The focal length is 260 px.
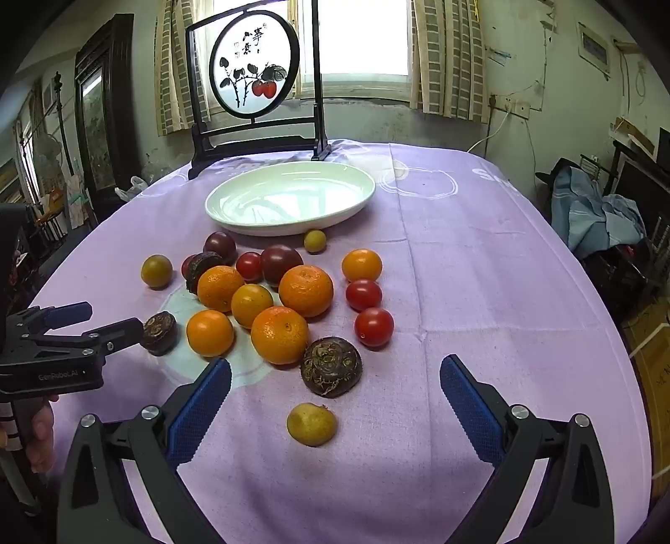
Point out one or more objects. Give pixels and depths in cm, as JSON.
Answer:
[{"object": "plate", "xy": [289, 196], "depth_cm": 39.3}, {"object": "chestnut", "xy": [159, 332], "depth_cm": 17.7}, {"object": "black stand", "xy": [255, 70], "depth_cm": 41.9}, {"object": "small yellow fruit", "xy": [311, 423], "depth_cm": 13.1}]

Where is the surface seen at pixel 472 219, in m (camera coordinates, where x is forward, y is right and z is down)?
(0.329, 0.197, -0.094)

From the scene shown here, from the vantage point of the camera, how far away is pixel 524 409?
0.061m

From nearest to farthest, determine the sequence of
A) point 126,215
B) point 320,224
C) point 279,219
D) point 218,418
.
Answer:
point 218,418 < point 320,224 < point 279,219 < point 126,215

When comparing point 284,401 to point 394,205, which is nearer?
point 284,401

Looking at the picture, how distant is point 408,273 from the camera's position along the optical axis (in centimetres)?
25.5

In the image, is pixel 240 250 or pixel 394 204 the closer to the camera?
pixel 240 250

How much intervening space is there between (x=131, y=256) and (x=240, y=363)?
289 millimetres

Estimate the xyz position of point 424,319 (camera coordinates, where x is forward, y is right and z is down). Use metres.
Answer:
(0.209, 0.075, 0.029)

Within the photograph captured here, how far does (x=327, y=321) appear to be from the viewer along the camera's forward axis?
0.214 m

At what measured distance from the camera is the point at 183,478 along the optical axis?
111mm

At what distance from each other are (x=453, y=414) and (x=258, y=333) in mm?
147

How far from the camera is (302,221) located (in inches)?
10.61

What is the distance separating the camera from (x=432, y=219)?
0.333 metres

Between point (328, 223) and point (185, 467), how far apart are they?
0.905ft

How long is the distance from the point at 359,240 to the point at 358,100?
100.6 cm

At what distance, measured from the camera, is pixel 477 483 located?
0.106m

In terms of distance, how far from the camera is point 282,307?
0.615ft
